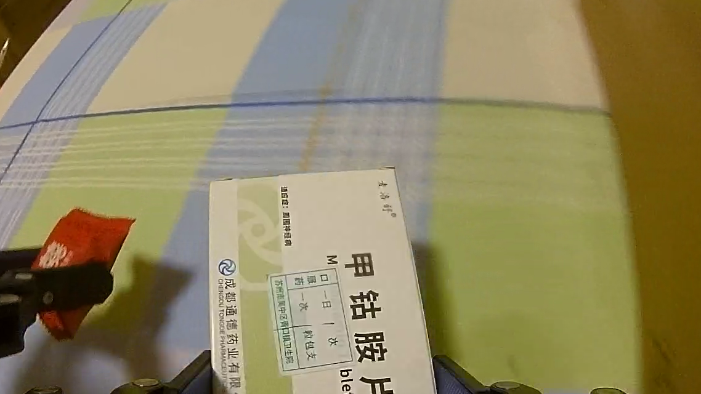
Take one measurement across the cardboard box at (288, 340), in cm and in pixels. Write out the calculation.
Physical size ~ 6.4 cm
Edges: (212, 345), (426, 332)
Size in pixels = sqrt((426 - 212)**2 + (345 - 332)**2) = 214 px
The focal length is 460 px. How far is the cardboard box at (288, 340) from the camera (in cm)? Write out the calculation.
Depth = focal length * physical size / size in pixels = 460 * 6.4 / 214 = 13.8 cm
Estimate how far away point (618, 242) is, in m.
0.20
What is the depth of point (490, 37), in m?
0.29
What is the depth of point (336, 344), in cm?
13.3
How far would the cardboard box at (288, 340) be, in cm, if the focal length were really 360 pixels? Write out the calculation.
Depth = focal length * physical size / size in pixels = 360 * 6.4 / 214 = 10.8 cm
